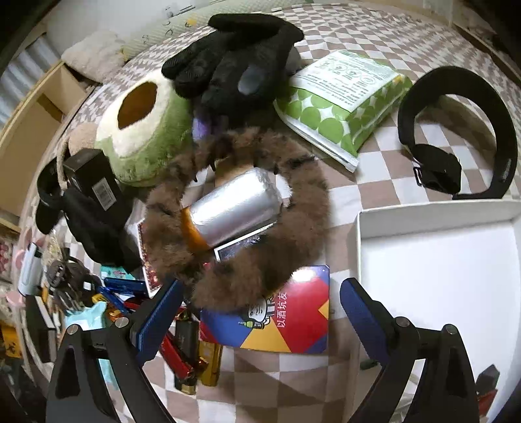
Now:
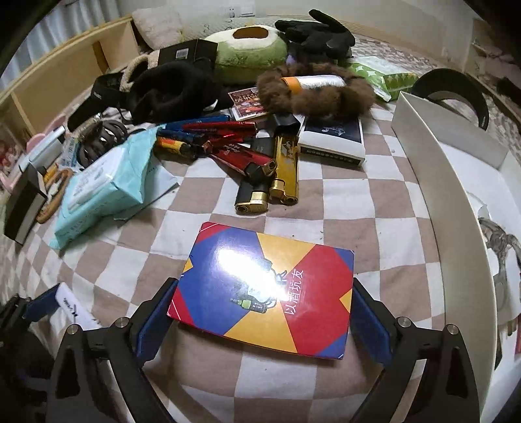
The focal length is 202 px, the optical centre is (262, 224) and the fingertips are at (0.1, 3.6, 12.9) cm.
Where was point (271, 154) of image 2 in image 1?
[191, 350]
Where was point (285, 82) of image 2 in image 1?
[180, 230]
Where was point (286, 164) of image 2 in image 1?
[205, 355]
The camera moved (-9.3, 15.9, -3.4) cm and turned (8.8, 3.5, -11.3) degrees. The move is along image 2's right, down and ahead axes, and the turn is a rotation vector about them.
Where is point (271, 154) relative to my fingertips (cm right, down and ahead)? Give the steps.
In image 1: (191, 350)
Lens distortion: too large to triangulate
Estimated depth ≈ 16.0 cm
Right of the camera ≈ 0.8 cm
Down from the camera ≈ -5.8 cm
Offset = (right, down, depth) - fingertips = (0.8, -5.8, 16.0) - (0.1, 3.6, 12.9) = (0.7, -9.4, 3.1) cm
Is that point where the fingertips would close? no
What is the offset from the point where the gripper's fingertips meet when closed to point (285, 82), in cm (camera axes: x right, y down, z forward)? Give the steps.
In image 1: (180, 230)
Lens distortion: too large to triangulate
Estimated depth ≈ 18.5 cm
Right of the camera ≈ 2.6 cm
Down from the camera ≈ -16.0 cm
Offset = (right, down, depth) - fingertips = (2.6, -16.0, 18.5) - (0.1, 3.6, 12.9) = (2.5, -19.6, 5.6) cm
Is that point where the fingertips would close? no
